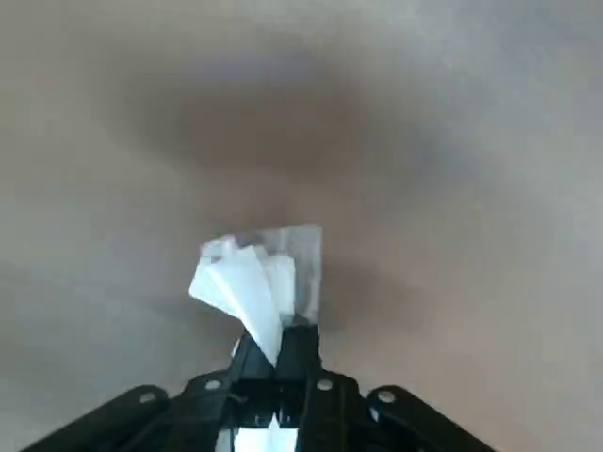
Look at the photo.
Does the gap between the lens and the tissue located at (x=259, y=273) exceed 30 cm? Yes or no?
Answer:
No
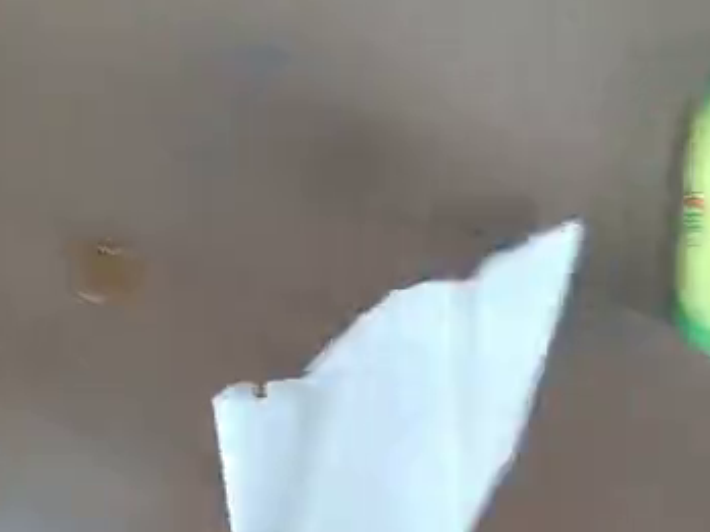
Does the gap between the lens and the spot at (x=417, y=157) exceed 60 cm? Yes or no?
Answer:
No
